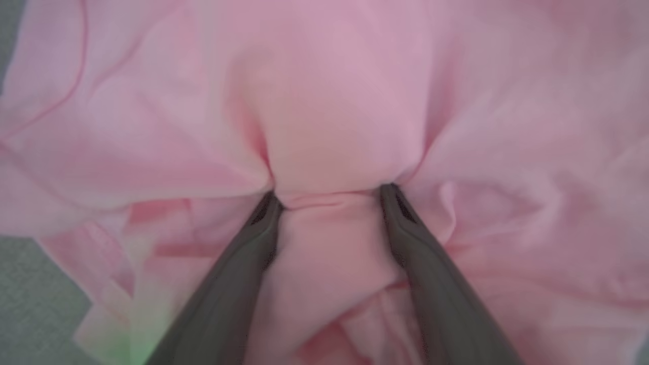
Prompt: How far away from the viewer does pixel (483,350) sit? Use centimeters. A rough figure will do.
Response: 5cm

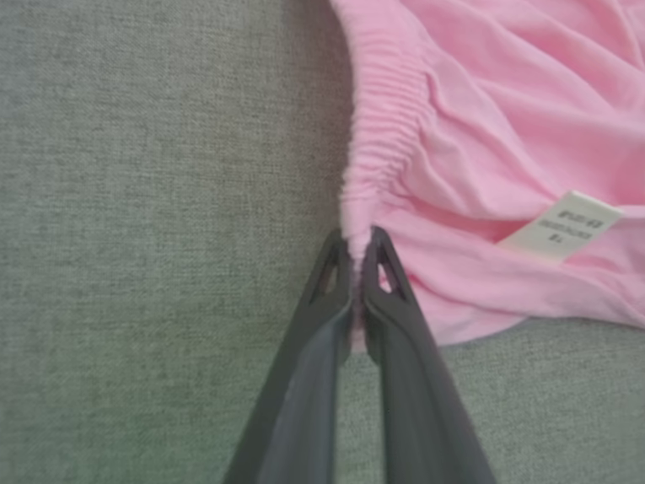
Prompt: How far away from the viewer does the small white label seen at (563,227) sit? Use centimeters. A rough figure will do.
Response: 11cm

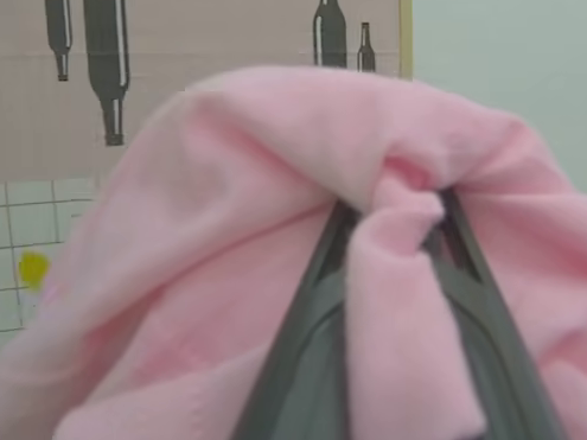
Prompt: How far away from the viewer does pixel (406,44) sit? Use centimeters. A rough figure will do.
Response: 75cm

